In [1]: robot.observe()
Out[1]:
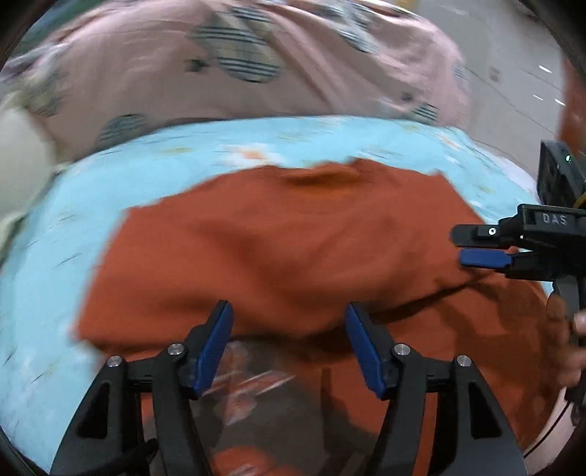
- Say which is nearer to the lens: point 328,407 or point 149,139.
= point 328,407
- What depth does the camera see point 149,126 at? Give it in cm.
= 38
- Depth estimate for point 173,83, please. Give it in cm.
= 33
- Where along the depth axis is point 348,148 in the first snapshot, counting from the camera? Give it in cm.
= 38
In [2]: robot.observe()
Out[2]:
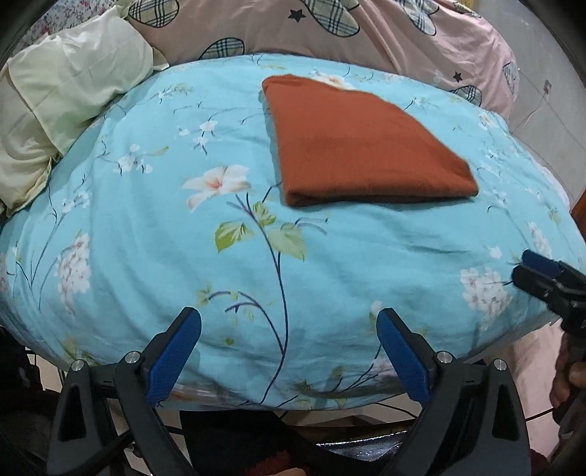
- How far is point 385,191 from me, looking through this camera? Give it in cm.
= 19
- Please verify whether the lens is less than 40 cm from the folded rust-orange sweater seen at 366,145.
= yep
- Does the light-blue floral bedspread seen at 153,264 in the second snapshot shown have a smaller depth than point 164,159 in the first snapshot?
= yep
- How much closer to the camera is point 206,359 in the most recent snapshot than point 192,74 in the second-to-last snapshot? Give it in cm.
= 20
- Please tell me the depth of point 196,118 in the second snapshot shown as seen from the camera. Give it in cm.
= 28
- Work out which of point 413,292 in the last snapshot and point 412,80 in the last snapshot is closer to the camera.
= point 413,292 in the last snapshot
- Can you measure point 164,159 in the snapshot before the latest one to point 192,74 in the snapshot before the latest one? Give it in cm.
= 20
